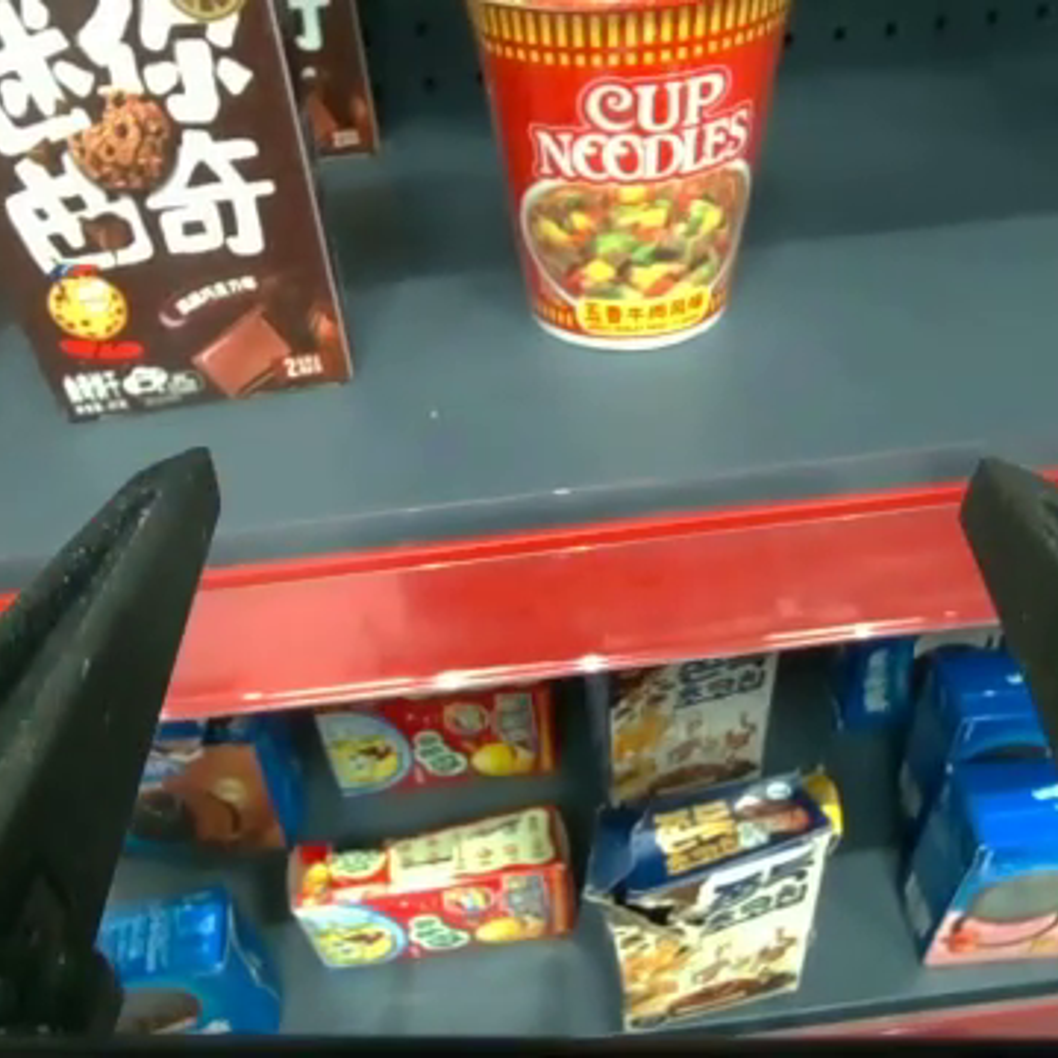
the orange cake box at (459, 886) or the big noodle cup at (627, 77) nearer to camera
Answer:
The big noodle cup
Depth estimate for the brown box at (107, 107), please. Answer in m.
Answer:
Around 0.206 m
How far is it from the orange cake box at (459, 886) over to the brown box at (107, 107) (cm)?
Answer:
Around 37.8 cm
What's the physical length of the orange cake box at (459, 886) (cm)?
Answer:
Around 13.5 cm
